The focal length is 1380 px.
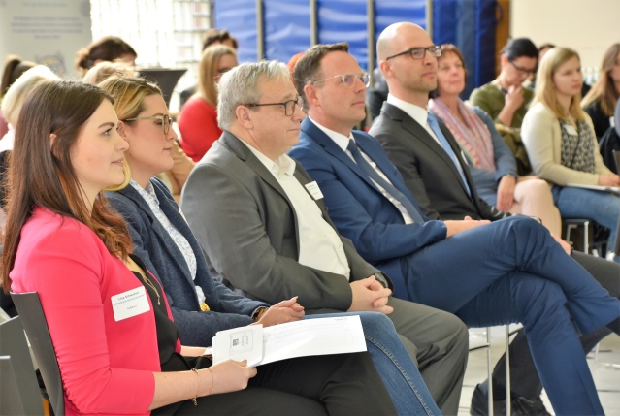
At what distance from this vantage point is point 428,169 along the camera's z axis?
18.6ft

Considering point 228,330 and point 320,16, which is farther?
point 320,16

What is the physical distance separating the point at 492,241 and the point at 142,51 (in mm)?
11726

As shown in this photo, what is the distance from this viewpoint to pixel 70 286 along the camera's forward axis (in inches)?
96.9

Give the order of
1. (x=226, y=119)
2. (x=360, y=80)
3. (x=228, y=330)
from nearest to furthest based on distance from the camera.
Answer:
1. (x=228, y=330)
2. (x=226, y=119)
3. (x=360, y=80)

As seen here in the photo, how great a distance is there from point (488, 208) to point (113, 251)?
3.40 meters

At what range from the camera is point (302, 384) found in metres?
3.06

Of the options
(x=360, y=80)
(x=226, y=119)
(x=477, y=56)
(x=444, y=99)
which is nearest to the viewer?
(x=226, y=119)

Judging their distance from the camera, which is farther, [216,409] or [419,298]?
[419,298]

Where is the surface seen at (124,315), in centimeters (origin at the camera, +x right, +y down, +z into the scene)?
(-35, 20, 262)

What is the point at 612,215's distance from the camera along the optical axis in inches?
287

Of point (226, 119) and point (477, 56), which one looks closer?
point (226, 119)

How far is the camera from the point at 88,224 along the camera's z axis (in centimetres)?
270

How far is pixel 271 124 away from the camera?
437 cm

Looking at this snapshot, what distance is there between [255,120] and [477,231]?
2.83ft

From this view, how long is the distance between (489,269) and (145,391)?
86.0 inches

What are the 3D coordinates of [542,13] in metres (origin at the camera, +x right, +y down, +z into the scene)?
(2.55, -2.13, 15.06)

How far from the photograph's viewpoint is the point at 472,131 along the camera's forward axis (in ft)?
24.2

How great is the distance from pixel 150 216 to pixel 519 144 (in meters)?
4.91

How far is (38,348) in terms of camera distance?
2499mm

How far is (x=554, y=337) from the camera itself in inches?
176

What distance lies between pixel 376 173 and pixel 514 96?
161 inches

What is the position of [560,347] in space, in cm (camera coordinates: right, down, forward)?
(81, 45, 445)
